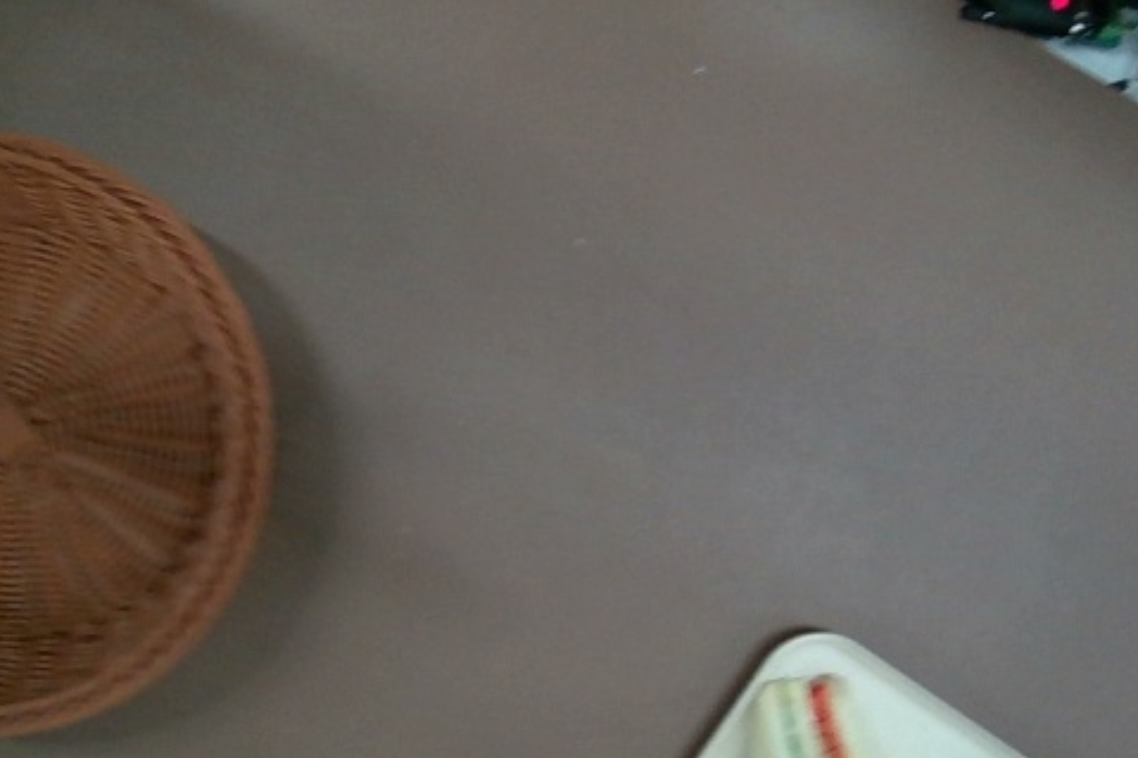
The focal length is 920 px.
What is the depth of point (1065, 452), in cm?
50.6
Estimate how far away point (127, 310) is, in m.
0.473
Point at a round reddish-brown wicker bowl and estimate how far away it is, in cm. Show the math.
Location: (27, 419)
Opposite edges: (24, 139), (24, 730)
Span in pixels = 730 − 139 = 591 px
Physical span ≈ 28.3 cm
Distance = focal length × physical span / span in pixels = 920 × 28.3 / 591 = 44.1 cm
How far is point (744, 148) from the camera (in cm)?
49.7
